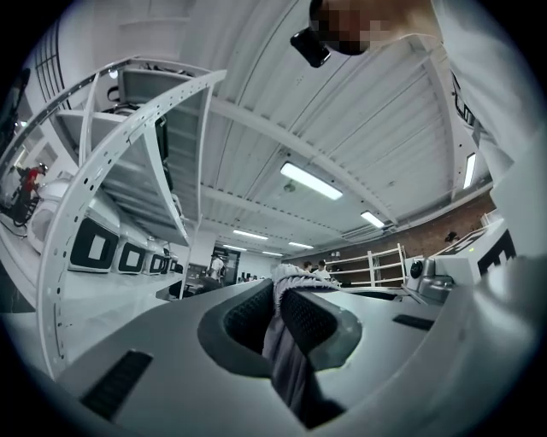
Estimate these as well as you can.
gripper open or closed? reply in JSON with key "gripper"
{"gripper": "closed"}

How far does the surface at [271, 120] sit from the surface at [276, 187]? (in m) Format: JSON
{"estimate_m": 1.35}

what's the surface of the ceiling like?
It's pale with long parallel ridges, like corrugated panels.

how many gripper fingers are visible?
Two

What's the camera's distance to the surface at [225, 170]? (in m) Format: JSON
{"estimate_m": 2.26}

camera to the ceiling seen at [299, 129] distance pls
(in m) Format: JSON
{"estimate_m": 1.51}

